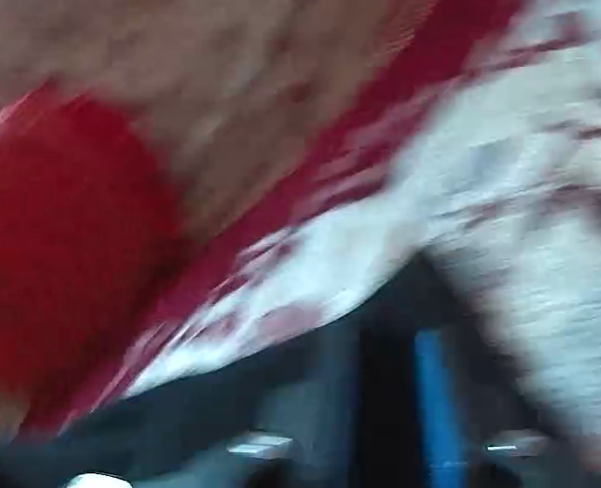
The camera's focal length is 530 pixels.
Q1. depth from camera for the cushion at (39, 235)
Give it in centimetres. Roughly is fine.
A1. Somewhere near 50 centimetres.

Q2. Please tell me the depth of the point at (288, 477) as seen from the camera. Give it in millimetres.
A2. 77 millimetres.

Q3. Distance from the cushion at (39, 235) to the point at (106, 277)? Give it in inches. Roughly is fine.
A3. The distance is about 3 inches.

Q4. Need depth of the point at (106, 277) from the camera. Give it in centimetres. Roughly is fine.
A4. Roughly 52 centimetres from the viewpoint.

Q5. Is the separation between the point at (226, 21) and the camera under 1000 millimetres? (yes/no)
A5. Yes

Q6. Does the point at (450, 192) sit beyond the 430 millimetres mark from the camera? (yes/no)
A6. No

